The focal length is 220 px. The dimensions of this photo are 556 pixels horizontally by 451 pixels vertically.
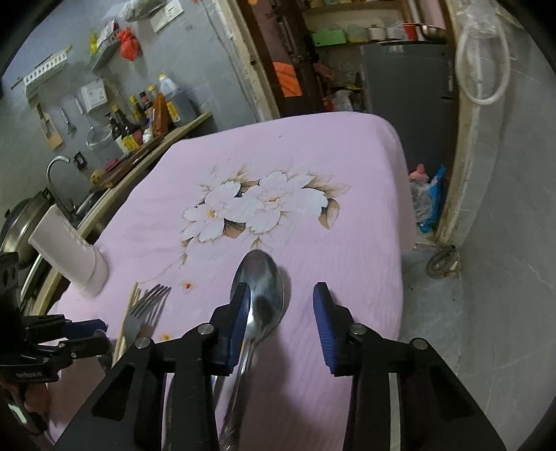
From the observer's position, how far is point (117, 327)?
0.505 feet

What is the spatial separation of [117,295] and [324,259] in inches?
9.05

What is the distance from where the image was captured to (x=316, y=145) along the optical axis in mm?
258

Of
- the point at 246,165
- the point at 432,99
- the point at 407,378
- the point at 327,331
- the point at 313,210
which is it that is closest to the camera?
the point at 407,378

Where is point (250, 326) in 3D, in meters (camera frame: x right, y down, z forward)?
(-0.016, 0.060, 0.117)

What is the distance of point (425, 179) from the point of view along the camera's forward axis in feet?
2.93

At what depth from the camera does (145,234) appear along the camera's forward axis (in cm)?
25.2

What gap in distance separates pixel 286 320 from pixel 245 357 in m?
0.03

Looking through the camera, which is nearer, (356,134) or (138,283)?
(138,283)

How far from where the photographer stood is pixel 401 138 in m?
0.88

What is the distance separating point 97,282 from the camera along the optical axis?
0.685ft

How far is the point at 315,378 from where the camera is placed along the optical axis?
3.62 inches

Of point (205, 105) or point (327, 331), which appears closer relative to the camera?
point (327, 331)

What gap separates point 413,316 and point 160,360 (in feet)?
2.95

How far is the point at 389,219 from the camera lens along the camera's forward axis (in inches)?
6.05

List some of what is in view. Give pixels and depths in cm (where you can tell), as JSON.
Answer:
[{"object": "fork", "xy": [145, 309], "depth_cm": 14.6}, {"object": "holder", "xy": [69, 253]}, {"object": "spoon", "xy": [260, 295], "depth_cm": 12.3}]

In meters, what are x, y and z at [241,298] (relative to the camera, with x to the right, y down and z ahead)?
(-0.019, 0.037, 0.104)

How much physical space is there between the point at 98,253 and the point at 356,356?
352 mm
